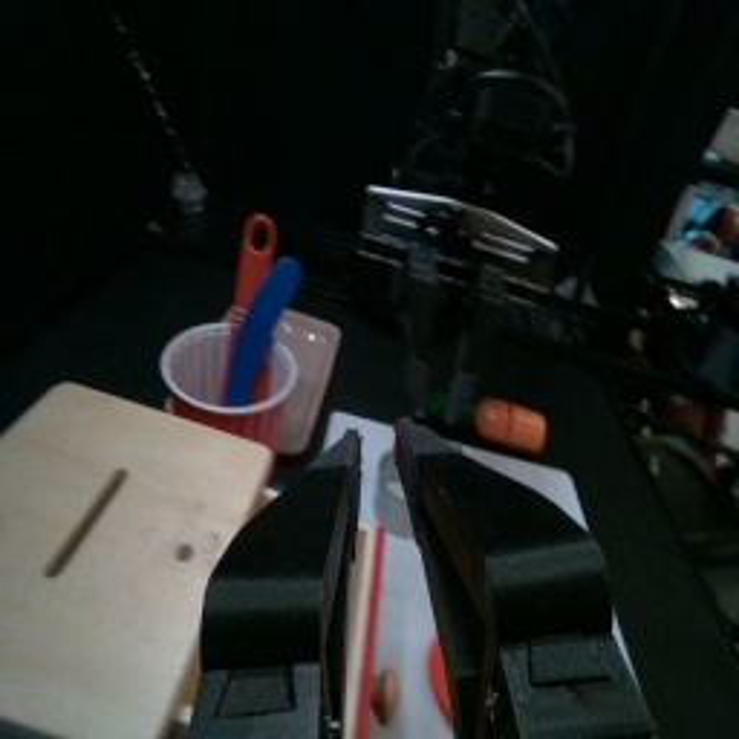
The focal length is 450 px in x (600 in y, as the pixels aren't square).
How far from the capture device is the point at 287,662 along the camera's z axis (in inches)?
2.29

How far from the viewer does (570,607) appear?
5.8 cm

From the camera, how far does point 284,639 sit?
5.8cm

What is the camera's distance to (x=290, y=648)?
5.8cm

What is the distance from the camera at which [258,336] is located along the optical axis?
333mm
